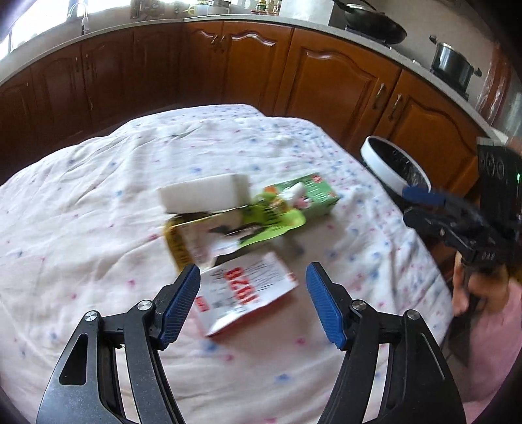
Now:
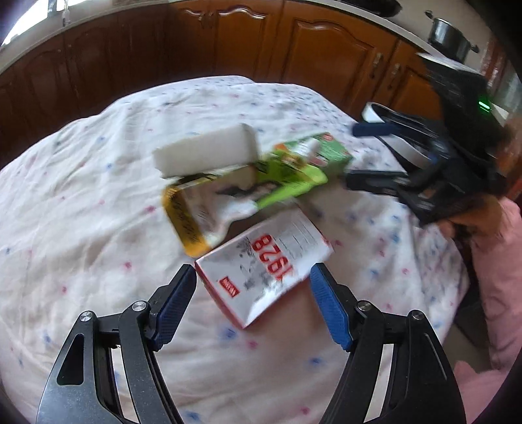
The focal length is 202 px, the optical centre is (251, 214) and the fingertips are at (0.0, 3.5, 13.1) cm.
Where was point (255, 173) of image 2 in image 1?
[242, 216]
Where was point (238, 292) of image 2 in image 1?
[208, 309]
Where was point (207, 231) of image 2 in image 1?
[198, 262]
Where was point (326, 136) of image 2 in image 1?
[315, 178]
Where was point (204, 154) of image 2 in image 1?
[199, 198]
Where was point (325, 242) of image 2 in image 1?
[291, 279]
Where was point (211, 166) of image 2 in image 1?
[205, 208]
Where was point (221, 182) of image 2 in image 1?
[212, 221]
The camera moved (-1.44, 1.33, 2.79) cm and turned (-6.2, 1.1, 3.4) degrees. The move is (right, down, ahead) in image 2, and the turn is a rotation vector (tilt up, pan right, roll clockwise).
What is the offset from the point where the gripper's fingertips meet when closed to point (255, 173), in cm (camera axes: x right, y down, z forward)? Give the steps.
In image 1: (242, 216)
Lens distortion: small
With the camera's turn undone = (242, 216) rotated by (6.2, -1.1, -3.4) degrees = (238, 195)
Disparity in y = 195 − 173 = 22 px
Pixels from centre = 195 − 214 = -19 px
Depth = (focal length × move down − pixels from centre × move ahead) ÷ disparity = (202 × 1.33 − (-19) × 2.79) ÷ 22 = (268.66 − (-53.01)) ÷ 22 = 321.67 ÷ 22 = 14.6 cm
Right of the camera = (x − centre x) × depth ÷ focal length = (255 − 251) × 14.6 ÷ 202 = 0.3 cm
Down from the camera = (y − centre y) × depth ÷ focal length = (173 − 214) × 14.6 ÷ 202 = -3.0 cm
From the fingertips = (right, down, depth) − fingertips = (0.3, -3.0, 14.6) − (0.0, 3.5, 13.1) = (0.3, -6.5, 1.5) cm
Would the fingertips close on that exact spot? no
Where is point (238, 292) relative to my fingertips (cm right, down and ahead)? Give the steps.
In image 1: (208, 309)
Lens distortion: too large to triangulate
Estimated depth ≈ 11.1 cm
Right of the camera ≈ -0.7 cm
Down from the camera ≈ 4.5 cm
From the fingertips = (right, down, depth) − fingertips = (-0.7, 4.5, 11.1) − (0.0, 3.5, 13.1) = (-0.7, 1.0, -2.0) cm
Would the fingertips close on that exact spot? yes
